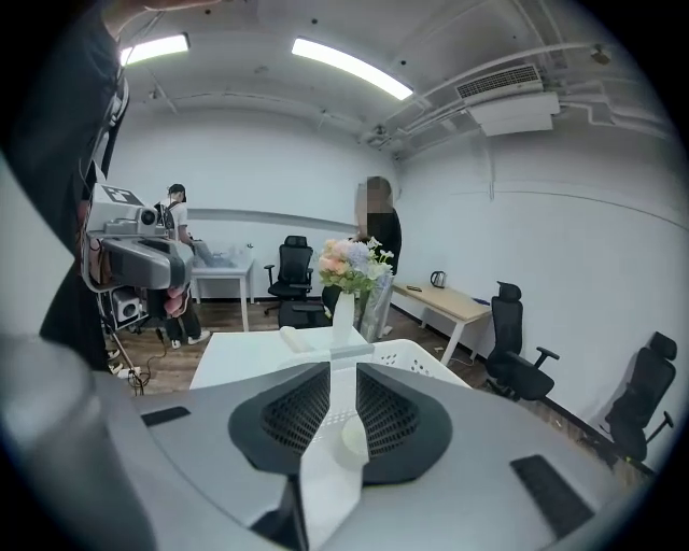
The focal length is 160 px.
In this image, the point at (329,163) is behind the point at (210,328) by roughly 0.68 m.
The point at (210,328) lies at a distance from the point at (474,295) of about 3.38 m.
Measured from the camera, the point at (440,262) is 2.26 m away.
